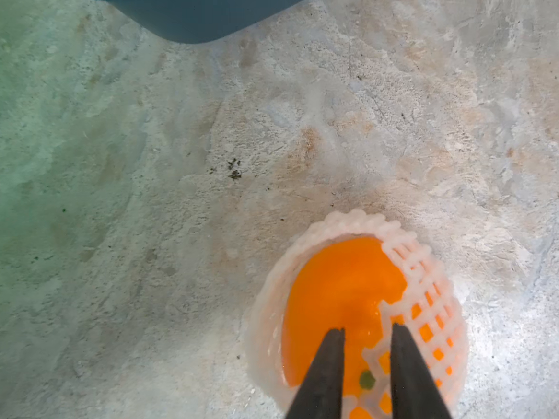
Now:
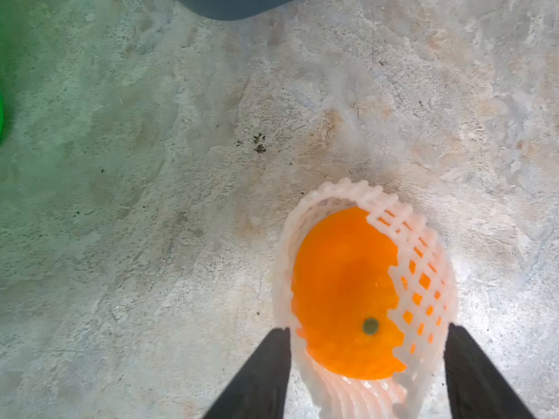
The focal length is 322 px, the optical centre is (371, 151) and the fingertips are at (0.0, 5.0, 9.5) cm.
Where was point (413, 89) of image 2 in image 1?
[395, 102]
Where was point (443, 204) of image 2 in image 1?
[434, 221]
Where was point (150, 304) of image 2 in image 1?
[117, 356]
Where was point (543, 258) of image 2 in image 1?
[546, 272]
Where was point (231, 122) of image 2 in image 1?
[203, 148]
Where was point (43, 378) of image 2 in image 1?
out of view
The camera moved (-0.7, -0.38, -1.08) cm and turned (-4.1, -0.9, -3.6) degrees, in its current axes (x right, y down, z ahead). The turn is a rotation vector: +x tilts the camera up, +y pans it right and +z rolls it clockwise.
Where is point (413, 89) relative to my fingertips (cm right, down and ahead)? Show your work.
In image 1: (395, 102)
Lens distortion: small
Without the rotation = (395, 102) rotated by (4.1, 0.9, 3.6) degrees = (404, 80)
Disparity in x = 404 − 413 = -9 px, too small to triangulate
Depth by eye ≈ 19.0 cm
Right of the camera ≈ 2.5 cm
Down from the camera ≈ -3.4 cm
From the fingertips = (right, down, depth) − fingertips = (2.5, -3.4, 19.0) − (0.0, 5.0, 9.5) = (2.5, -8.4, 9.5) cm
Would the fingertips close on that exact spot? no
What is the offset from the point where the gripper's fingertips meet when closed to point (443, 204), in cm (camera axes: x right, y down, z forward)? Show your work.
In image 1: (434, 221)
Lens distortion: small
Without the rotation = (434, 221) rotated by (4.1, 0.9, 3.6) degrees = (435, 201)
Disparity in x = 435 − 443 = -8 px, too small to triangulate
Depth by eye ≈ 18.9 cm
Right of the camera ≈ 4.2 cm
Down from the camera ≈ 2.9 cm
From the fingertips = (right, down, depth) − fingertips = (4.2, 2.9, 18.9) − (0.0, 5.0, 9.5) = (4.2, -2.1, 9.4) cm
Would the fingertips close on that exact spot? no
